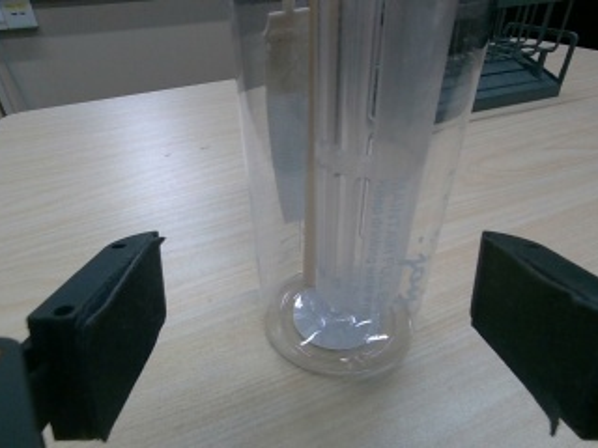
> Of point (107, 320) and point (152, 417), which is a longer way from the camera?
point (152, 417)
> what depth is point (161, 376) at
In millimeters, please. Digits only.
167
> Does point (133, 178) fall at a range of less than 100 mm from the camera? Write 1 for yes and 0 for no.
0
